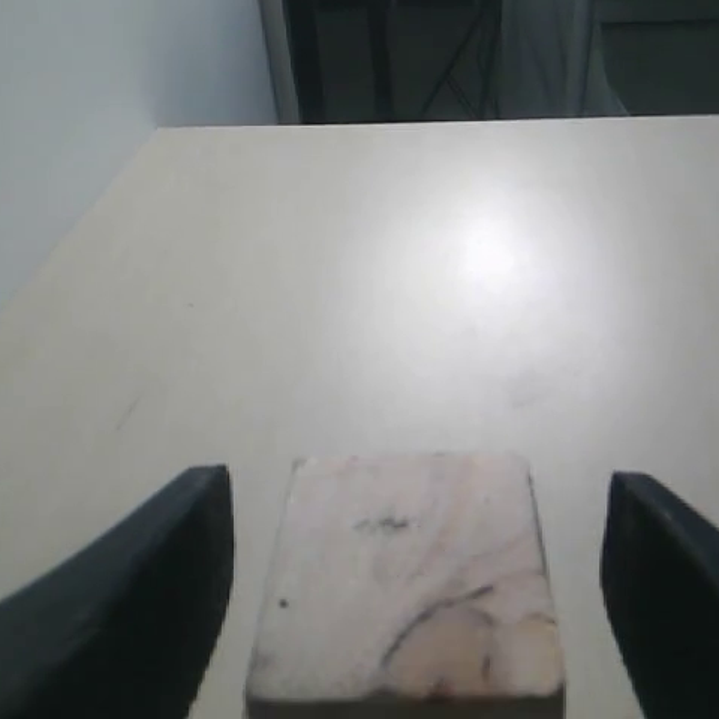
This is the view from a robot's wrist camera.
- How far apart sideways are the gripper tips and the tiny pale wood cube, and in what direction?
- left by 0.3 cm
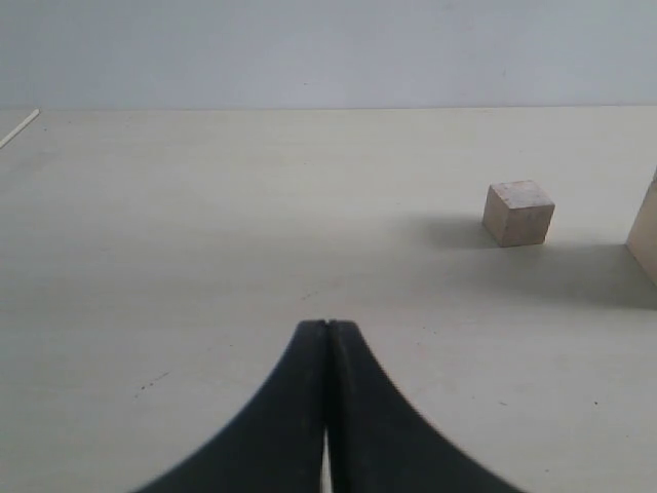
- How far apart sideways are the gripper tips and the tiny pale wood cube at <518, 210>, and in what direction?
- right by 15.3 cm
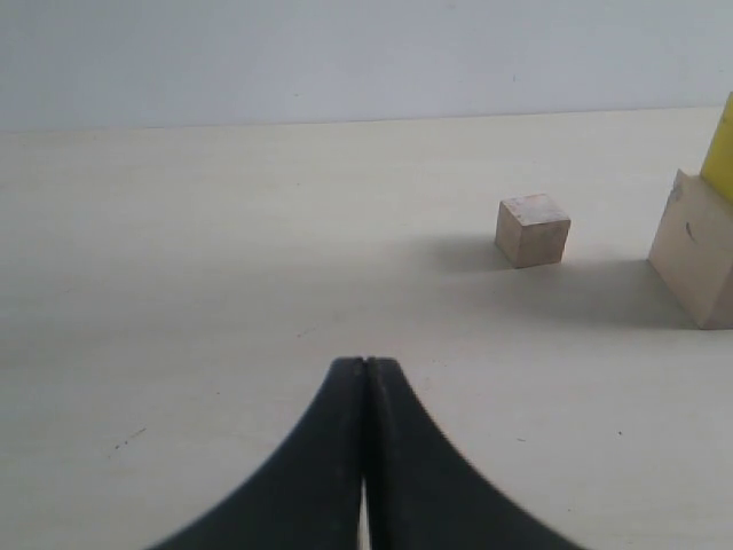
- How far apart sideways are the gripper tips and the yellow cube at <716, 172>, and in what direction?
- right by 22.7 cm
